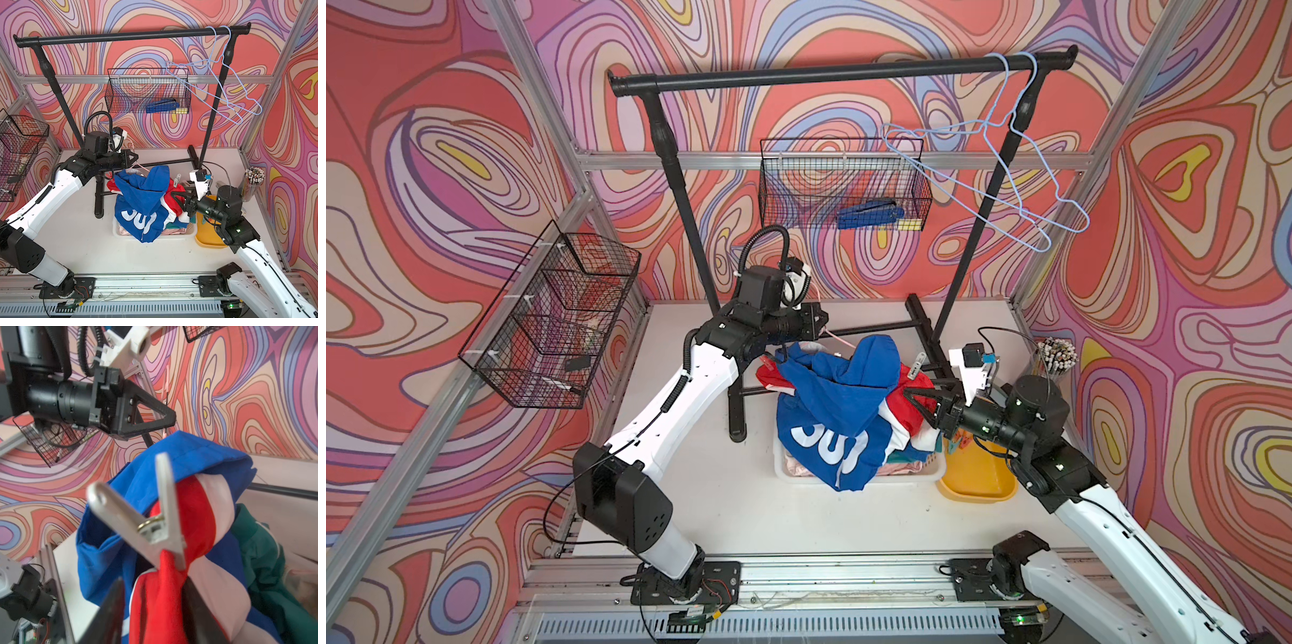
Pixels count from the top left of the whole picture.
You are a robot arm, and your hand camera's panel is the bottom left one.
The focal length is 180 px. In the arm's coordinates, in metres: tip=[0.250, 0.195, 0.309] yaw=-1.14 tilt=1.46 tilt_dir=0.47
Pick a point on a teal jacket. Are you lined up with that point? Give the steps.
Teal jacket: pixel (264, 559)
Spot straight below the gripper: (155, 586)
Error right in the image ~ 0.095 m
Error up in the image ~ 0.099 m
Image right, in the arm's axes = (cos(yaw), sin(yaw)) = (cos(-1.14), sin(-1.14)) = (0.418, -0.909)
Image up, in the arm's axes = (-sin(yaw), cos(yaw)) = (0.909, 0.418)
Move = error right * image right + error up * image up = 0.095 * (0.418, -0.909) + 0.099 * (0.909, 0.418) = (0.130, -0.045) m
Target = tip + move = (0.250, 0.195) + (0.130, -0.045) = (0.380, 0.150) m
Distance to move = sqrt(0.130**2 + (-0.045)**2) = 0.138 m
Lined up (within 0.02 m)? 0.138 >= 0.02, so no
